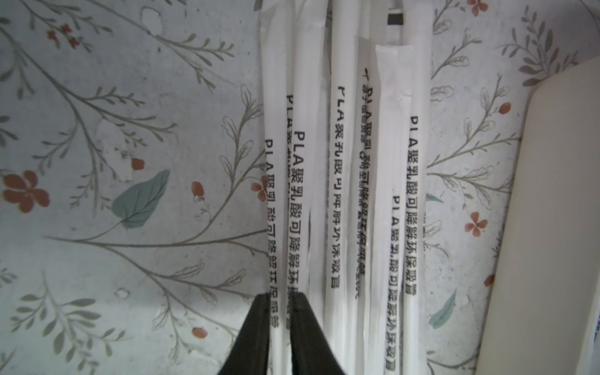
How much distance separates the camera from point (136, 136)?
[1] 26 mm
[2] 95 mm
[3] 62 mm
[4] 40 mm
2
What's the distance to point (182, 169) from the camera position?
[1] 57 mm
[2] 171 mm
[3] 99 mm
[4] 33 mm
3
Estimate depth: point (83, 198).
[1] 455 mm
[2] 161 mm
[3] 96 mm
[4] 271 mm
3
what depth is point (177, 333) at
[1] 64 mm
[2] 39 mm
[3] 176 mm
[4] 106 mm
4
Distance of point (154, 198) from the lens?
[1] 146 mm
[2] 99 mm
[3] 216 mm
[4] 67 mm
2
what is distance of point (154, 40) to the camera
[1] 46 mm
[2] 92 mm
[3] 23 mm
2
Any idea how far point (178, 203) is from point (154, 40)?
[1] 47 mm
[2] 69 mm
2
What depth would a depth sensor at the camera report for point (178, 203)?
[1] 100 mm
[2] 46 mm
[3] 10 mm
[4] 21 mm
1
